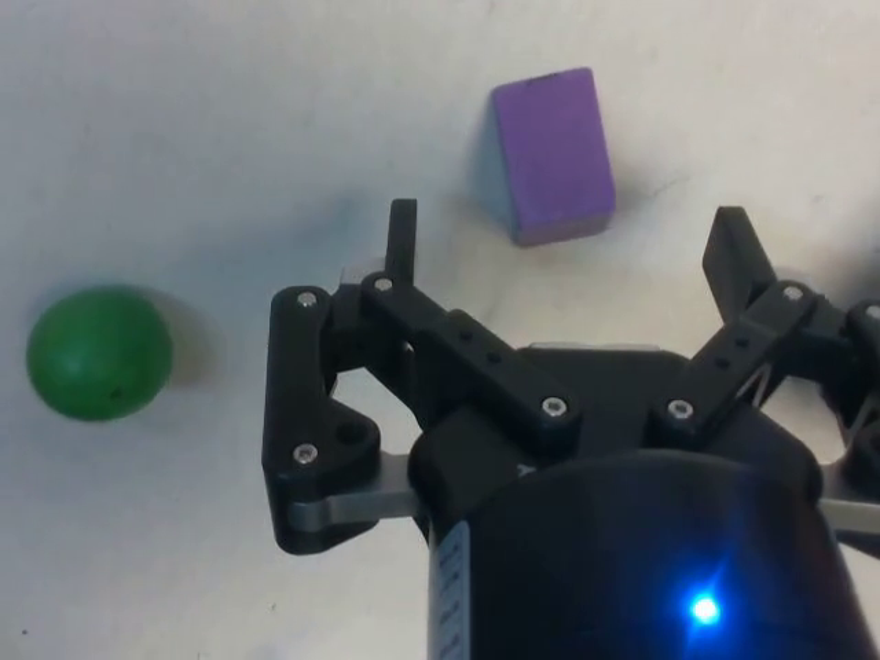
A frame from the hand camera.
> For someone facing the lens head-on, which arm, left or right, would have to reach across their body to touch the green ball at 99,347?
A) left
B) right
A)
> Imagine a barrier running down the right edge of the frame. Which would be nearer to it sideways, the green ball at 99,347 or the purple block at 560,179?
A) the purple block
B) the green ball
A)
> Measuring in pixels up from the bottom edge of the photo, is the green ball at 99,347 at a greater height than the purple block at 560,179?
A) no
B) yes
A)
